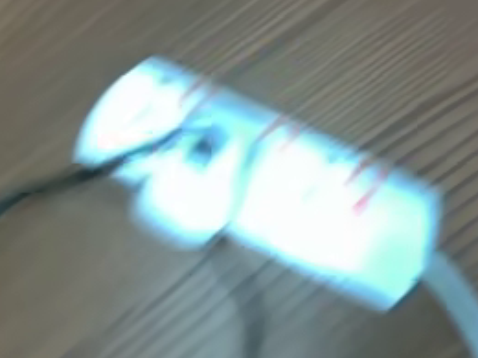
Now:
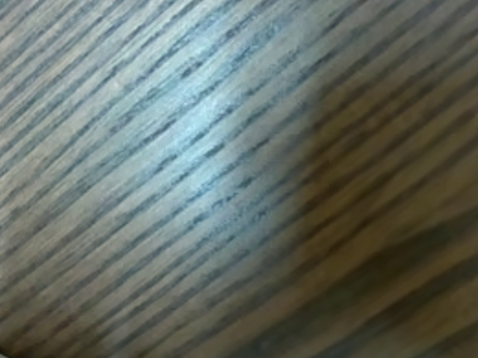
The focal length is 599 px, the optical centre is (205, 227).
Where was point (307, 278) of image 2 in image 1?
[403, 108]
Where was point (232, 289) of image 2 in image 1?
[378, 112]
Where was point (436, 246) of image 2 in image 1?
[444, 98]
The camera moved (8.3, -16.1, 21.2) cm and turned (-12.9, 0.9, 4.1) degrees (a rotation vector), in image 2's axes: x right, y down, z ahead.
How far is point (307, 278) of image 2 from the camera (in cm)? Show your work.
Same point in image 1: (403, 108)
Lens distortion: small
With the camera's turn undone = (403, 108) rotated by (12.9, -0.9, -4.1) degrees = (393, -55)
Parallax in y = -55 - 278 = -333 px
Pixels from centre = -55 - 227 = -282 px
Depth = (focal length * move down - pixels from centre * move ahead) / parallax = (599 * (-16.1) - (-282) * 21.2) / (-333) = (-9643.9 - (-5978.4)) / (-333) = -3665.5 / (-333) = 11.0 cm
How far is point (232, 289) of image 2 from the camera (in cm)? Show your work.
Same point in image 1: (378, 112)
Lens distortion: small
With the camera's turn undone = (378, 112) rotated by (12.9, -0.9, -4.1) degrees = (366, -49)
Parallax in y = -49 - 289 = -338 px
Pixels from centre = -49 - 227 = -276 px
Depth = (focal length * move down - pixels from centre * move ahead) / parallax = (599 * (-16.1) - (-276) * 21.2) / (-338) = (-9643.9 - (-5851.2)) / (-338) = -3792.7 / (-338) = 11.2 cm
